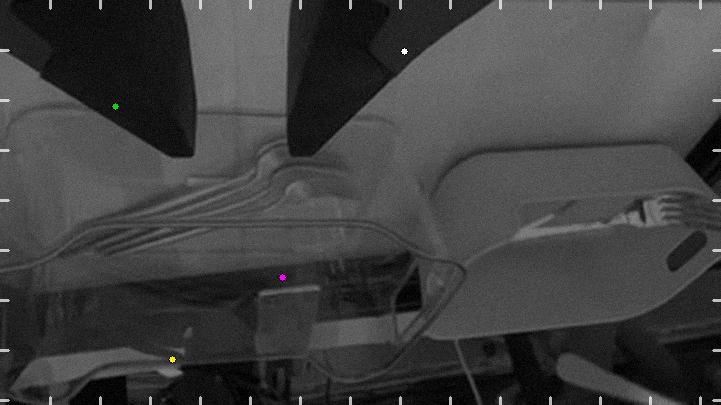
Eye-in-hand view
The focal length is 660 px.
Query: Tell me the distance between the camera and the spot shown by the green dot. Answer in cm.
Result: Around 8.4 cm
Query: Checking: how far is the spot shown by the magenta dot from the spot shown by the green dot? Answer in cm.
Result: Around 44.1 cm
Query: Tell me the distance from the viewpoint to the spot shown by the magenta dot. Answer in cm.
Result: Around 51.8 cm
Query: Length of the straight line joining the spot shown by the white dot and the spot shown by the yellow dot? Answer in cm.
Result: Around 43.9 cm
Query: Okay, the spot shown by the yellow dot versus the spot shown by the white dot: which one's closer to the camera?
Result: The spot shown by the white dot
